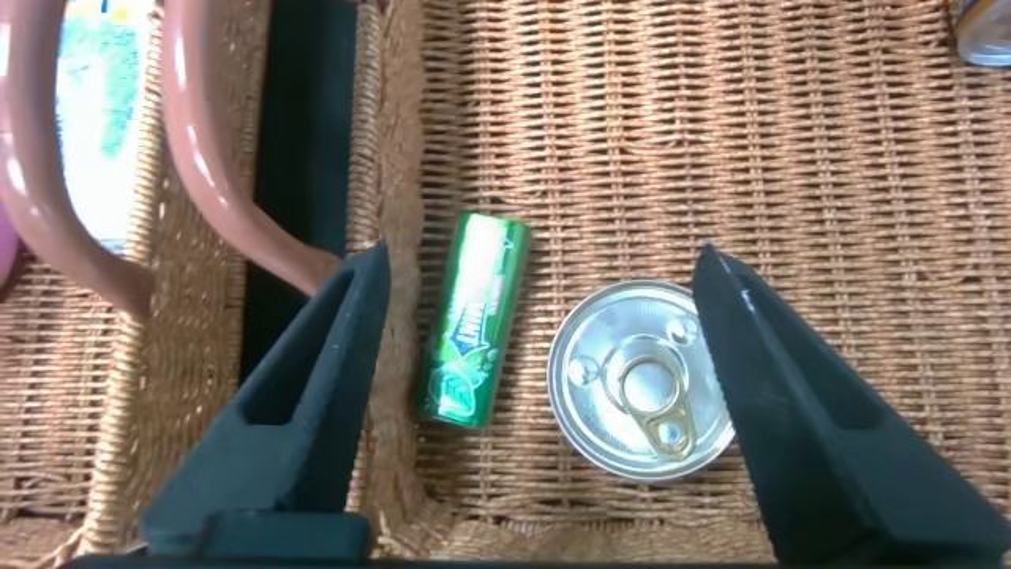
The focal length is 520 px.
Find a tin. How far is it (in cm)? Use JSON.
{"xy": [643, 376], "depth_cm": 16.8}
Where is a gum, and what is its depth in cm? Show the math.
Position in the image: (471, 321)
Edges: (449, 423), (497, 217)
Size in the image = sqrt((497 - 449)^2 + (423 - 217)^2) = 212 px
Actual size ≈ 8.3 cm
Distance from the camera = focal length * actual size / size in the image = 520 * 8.3 / 212 = 20.4 cm
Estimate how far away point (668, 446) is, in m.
0.164
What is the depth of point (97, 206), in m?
0.215
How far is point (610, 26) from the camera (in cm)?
23.4
